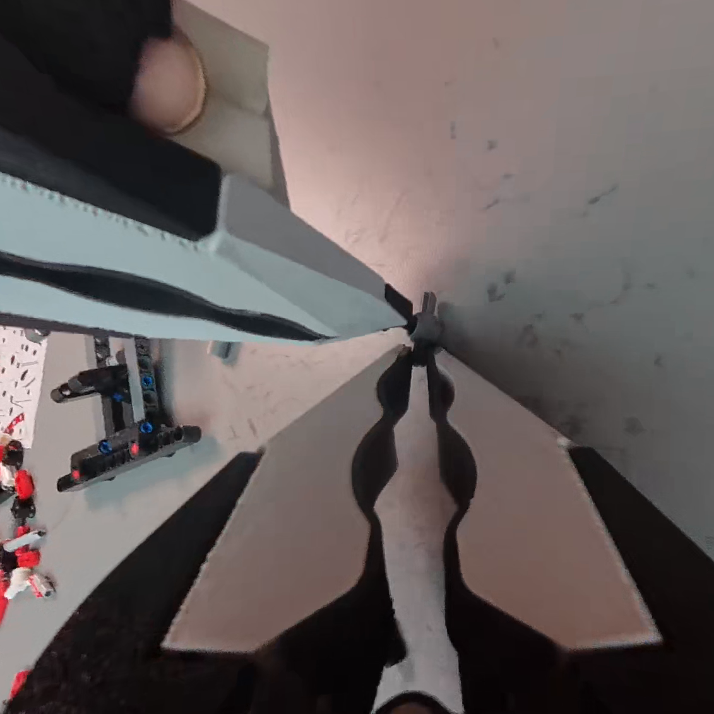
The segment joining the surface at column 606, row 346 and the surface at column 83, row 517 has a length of 261 millimeters.
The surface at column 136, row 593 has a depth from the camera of 72 millimeters.
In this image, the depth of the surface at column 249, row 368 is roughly 212 millimeters.
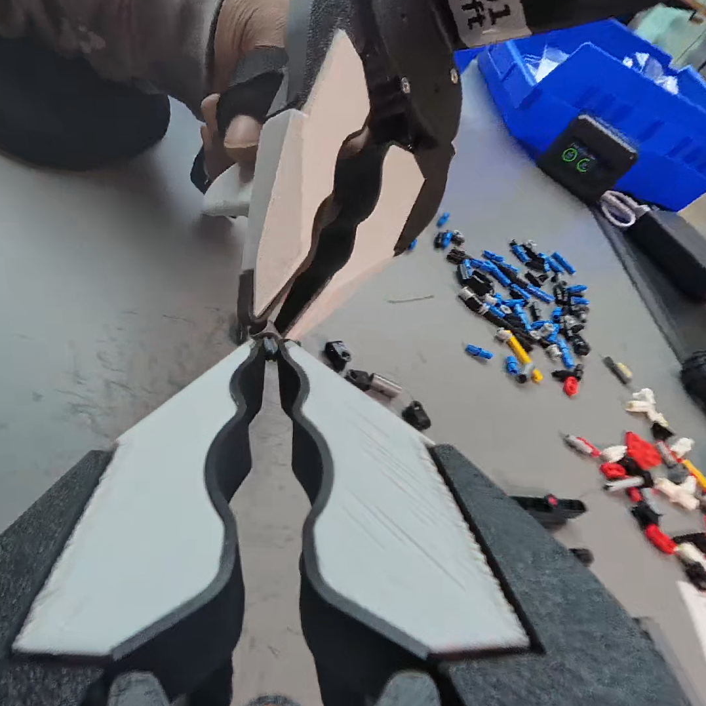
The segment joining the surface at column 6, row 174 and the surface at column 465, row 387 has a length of 269 millimeters.
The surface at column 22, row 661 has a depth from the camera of 54 millimeters.
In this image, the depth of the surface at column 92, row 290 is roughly 229 millimeters.
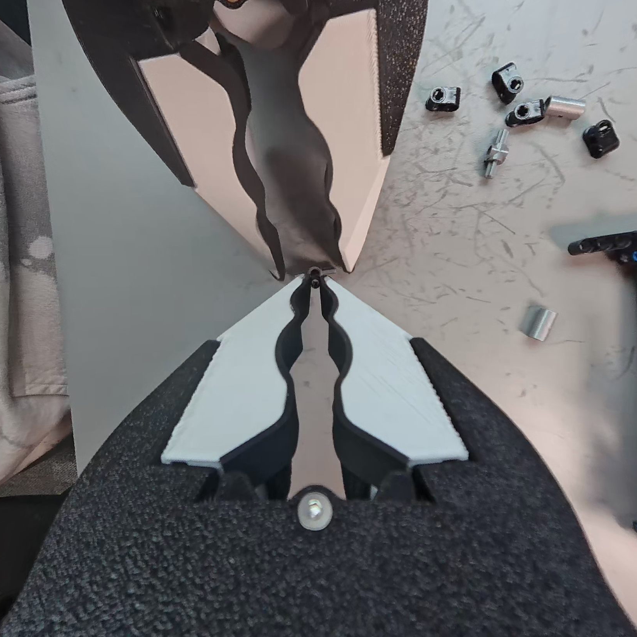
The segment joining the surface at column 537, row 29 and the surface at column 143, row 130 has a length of 187 millimeters.
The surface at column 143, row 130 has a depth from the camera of 107 millimeters.
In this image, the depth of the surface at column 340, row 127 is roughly 104 millimeters.
